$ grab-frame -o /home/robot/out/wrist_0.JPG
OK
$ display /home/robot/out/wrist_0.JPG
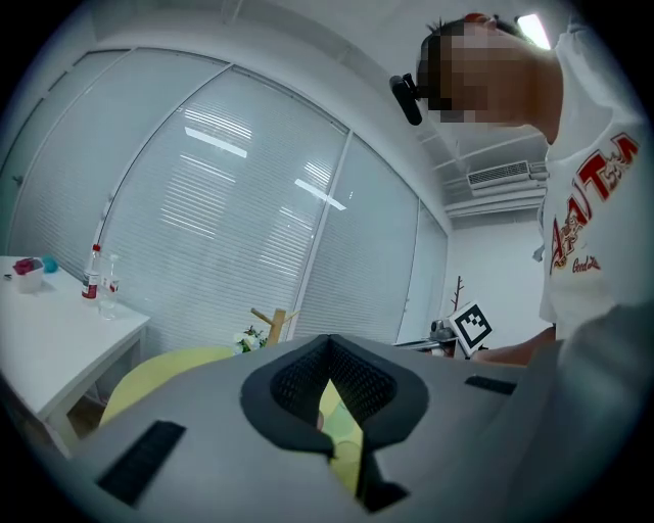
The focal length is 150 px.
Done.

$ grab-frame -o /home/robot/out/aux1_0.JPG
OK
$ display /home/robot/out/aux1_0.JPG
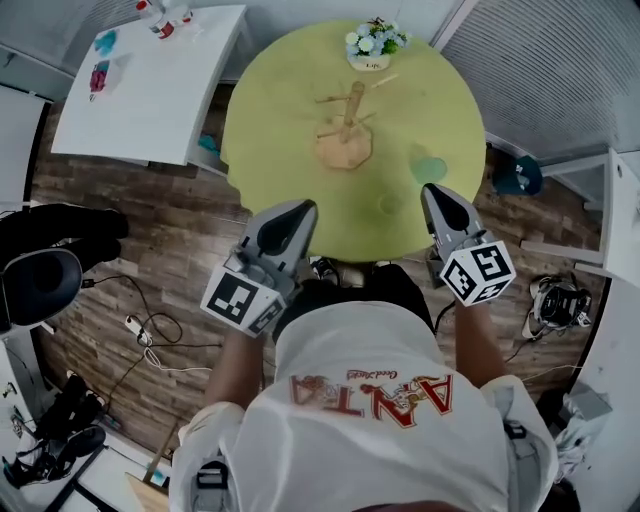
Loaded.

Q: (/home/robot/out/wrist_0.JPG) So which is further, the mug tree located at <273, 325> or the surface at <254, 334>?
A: The surface at <254, 334>
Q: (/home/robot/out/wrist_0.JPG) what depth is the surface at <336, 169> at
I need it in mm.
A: 967 millimeters
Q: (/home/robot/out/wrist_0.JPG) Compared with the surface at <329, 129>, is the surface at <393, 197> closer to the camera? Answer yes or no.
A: No
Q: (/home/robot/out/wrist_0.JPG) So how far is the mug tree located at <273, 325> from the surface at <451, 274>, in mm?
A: 2629 millimeters
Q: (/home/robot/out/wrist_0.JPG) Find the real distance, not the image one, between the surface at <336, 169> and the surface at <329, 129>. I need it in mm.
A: 348 millimeters
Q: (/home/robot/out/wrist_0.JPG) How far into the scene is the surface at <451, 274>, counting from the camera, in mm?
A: 1963 millimeters
